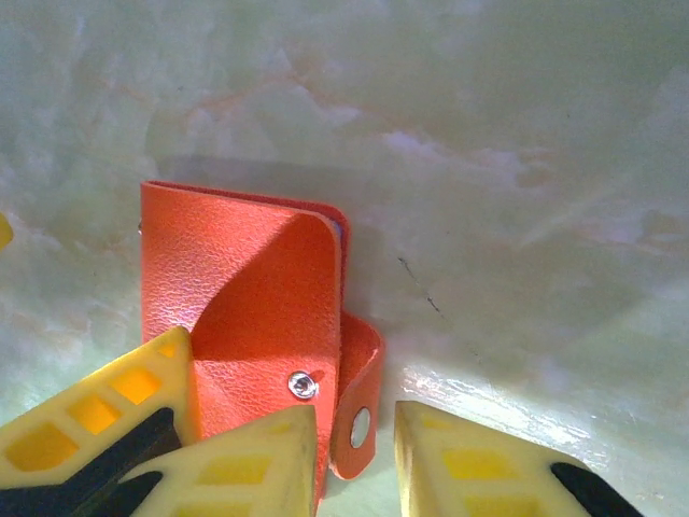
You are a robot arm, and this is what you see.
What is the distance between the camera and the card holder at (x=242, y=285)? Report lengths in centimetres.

11.6 centimetres

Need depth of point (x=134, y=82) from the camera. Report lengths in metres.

0.138 metres

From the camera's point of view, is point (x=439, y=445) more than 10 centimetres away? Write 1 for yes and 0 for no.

0

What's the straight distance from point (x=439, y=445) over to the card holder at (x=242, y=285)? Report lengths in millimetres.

68 millimetres

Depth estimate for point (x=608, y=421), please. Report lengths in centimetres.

10.3 centimetres

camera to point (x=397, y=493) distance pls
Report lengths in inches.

5.1 inches

